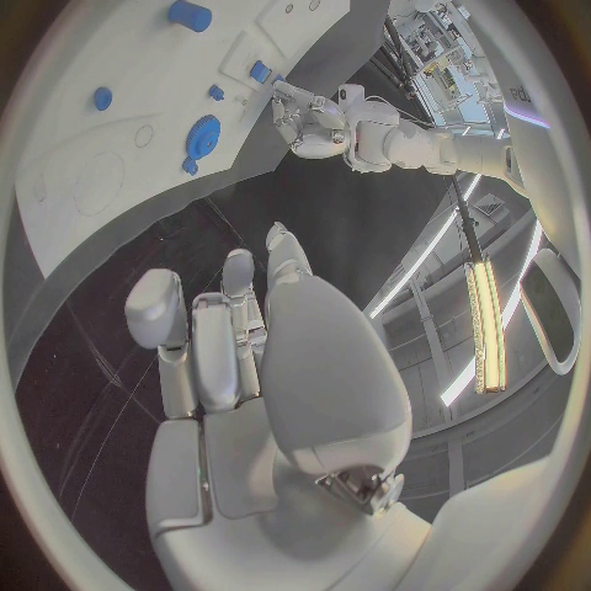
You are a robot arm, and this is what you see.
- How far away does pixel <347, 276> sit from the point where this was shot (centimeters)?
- 129.0 cm
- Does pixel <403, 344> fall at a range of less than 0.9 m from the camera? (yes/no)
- no
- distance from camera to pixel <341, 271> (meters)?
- 1.281 m
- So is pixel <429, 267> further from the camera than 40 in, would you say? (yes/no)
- yes
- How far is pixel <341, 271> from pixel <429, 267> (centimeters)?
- 271.4 cm
